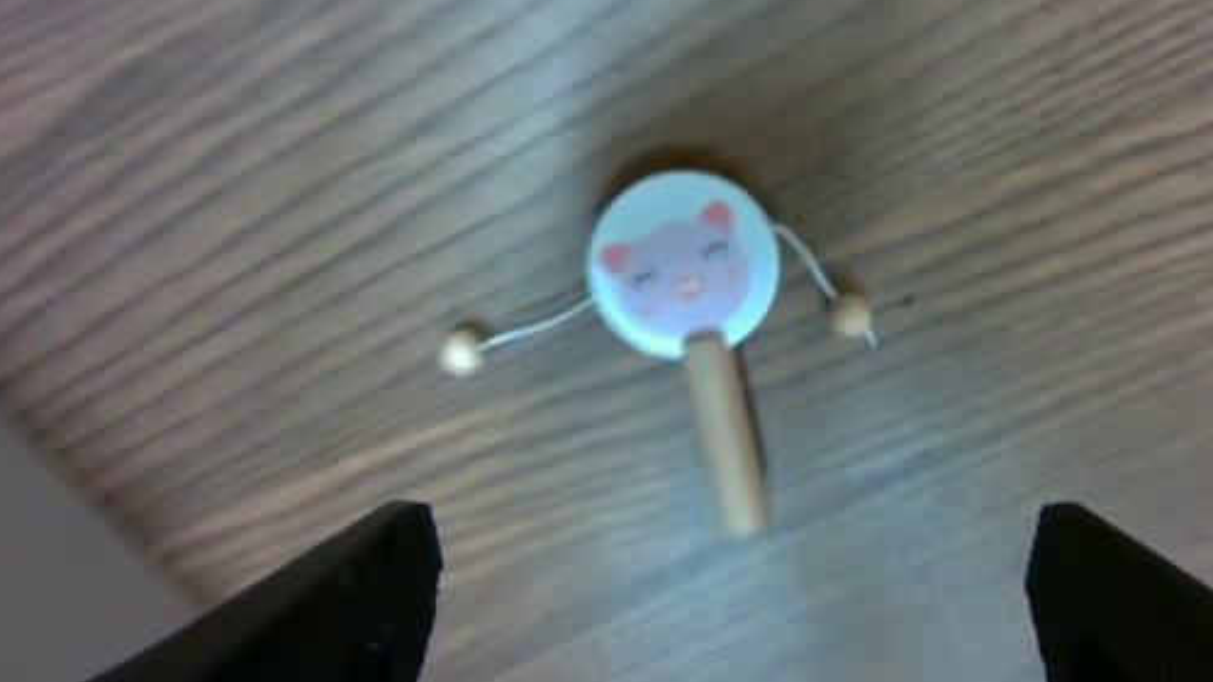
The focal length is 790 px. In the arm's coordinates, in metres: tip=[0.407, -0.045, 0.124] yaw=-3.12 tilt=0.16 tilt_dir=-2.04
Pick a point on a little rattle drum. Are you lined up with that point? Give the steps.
Little rattle drum: pixel (680, 276)
Going straight down, the gripper lands at: (690, 265)
Gap right in the picture: about -0.003 m
Gap up in the picture: about -0.003 m
Picture right, in the arm's axes = (cos(yaw), sin(yaw)) = (cos(-3.12), sin(-3.12)) = (-1.000, -0.022)
Picture up, in the arm's axes = (-sin(yaw), cos(yaw)) = (0.022, -1.000)
Move = gap right * picture right + gap up * picture up = -0.003 * (-1.000, -0.022) + (-0.003) * (0.022, -1.000) = (0.003, 0.003) m
Target = tip + move = (0.407, -0.045) + (0.003, 0.003) = (0.410, -0.042) m
Length of the move = sqrt(0.003^2 + 0.003^2) = 0.004 m
Lined up (within 0.02 m)? 0.004 < 0.02, so yes
